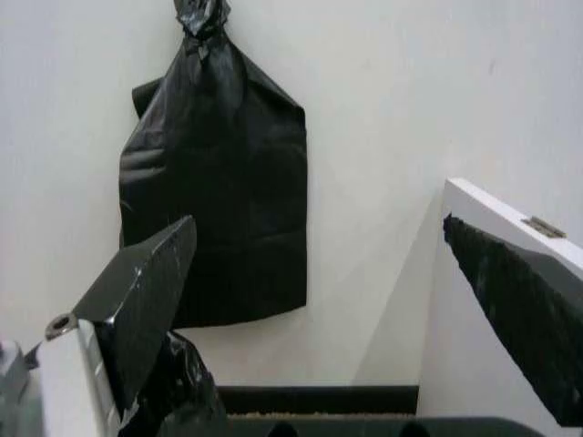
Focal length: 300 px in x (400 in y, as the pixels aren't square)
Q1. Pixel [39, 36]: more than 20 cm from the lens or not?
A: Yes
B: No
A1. A

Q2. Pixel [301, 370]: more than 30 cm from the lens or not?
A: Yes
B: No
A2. A

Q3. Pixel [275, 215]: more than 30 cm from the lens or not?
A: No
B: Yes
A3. B

